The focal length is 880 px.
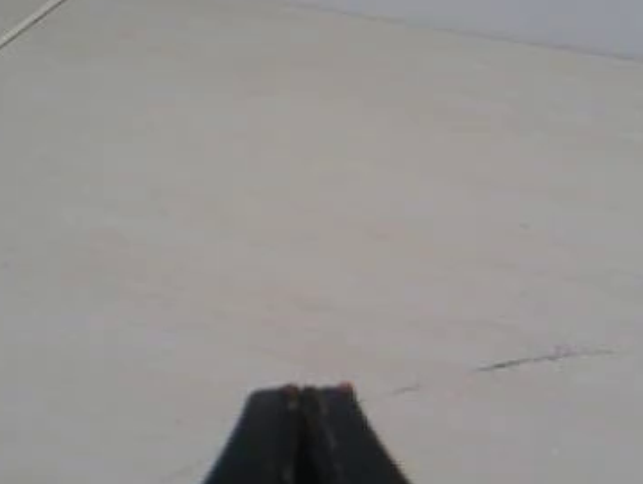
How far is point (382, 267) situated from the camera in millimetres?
439

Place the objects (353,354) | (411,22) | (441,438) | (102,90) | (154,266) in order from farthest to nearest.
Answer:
(411,22) → (102,90) → (154,266) → (353,354) → (441,438)

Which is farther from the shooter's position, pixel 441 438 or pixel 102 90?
pixel 102 90

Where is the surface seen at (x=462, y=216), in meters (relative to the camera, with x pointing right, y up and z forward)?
(0.077, 0.014, 0.483)

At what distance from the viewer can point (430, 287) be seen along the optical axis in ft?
1.410

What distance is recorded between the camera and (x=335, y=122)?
0.556 metres

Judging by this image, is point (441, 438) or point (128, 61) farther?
point (128, 61)

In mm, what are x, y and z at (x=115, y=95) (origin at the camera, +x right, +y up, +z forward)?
(-133, 94, 561)

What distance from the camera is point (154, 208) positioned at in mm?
464

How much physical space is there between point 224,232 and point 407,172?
12.2cm

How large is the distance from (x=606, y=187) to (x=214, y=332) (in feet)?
0.845

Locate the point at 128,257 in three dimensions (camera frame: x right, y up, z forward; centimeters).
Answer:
(-9.5, -0.7, 42.9)

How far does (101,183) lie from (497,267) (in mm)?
216

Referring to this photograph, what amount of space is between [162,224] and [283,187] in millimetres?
76

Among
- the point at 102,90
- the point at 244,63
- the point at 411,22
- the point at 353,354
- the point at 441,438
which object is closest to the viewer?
the point at 441,438

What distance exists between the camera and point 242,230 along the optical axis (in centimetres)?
45.6

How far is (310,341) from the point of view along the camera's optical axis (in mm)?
393

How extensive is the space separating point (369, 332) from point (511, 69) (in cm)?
31.3

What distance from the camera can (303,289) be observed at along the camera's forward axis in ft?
1.379

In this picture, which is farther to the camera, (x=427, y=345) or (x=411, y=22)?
(x=411, y=22)

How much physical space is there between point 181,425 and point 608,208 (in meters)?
0.278

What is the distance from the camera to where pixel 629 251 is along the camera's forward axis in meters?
0.468

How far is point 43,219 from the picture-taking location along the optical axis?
0.449m
